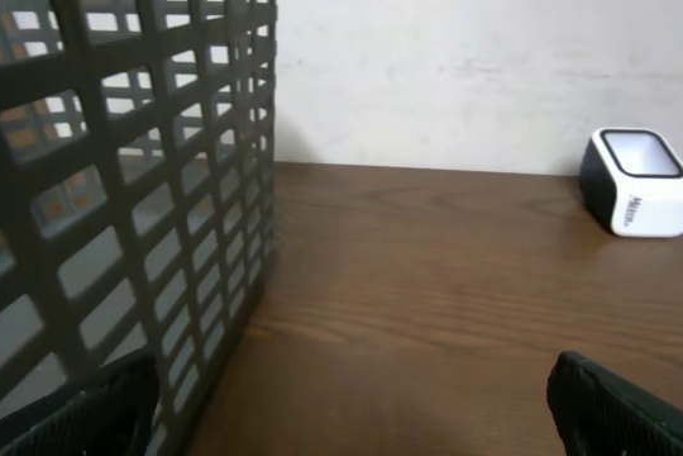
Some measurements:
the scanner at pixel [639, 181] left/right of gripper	Right
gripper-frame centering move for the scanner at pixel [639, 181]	29.5 centimeters to the right, then 6.9 centimeters down
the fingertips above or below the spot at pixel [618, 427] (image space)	Above
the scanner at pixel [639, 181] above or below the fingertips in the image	Above
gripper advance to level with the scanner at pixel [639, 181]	32.8 centimeters
